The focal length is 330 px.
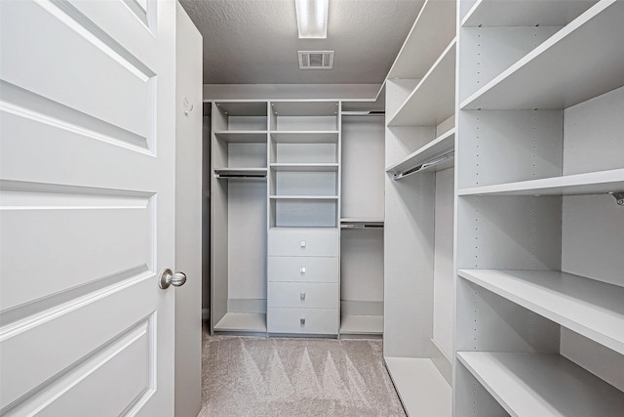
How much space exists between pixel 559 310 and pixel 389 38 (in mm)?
2156

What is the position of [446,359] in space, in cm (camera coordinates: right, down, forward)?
(86, 98, 212)

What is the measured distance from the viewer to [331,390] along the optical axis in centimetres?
206

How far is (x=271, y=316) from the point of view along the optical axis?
2828mm

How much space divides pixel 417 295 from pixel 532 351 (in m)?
1.25

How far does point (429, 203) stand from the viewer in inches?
94.6

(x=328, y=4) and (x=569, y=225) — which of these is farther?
(x=328, y=4)

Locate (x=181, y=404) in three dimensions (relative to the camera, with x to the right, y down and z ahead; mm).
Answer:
(-609, 917, 1541)

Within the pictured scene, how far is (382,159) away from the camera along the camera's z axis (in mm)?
3244

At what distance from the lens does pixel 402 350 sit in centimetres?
243

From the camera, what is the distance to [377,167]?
3.25m

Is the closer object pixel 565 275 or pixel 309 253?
pixel 565 275

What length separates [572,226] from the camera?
3.68 feet

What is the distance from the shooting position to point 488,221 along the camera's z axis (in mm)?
1191

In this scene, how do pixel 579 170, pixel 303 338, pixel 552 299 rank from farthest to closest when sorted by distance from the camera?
pixel 303 338 > pixel 579 170 > pixel 552 299

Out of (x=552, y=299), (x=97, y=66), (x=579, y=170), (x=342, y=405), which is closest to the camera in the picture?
(x=97, y=66)

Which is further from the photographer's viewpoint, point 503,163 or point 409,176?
point 409,176

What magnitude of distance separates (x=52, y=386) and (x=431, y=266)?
2.28 meters

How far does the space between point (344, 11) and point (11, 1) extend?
6.35 feet

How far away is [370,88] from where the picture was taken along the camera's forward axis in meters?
3.20

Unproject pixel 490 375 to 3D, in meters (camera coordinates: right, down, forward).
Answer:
(0.56, 0.52, 1.03)

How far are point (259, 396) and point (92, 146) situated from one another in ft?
6.03

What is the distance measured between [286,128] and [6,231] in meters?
2.89
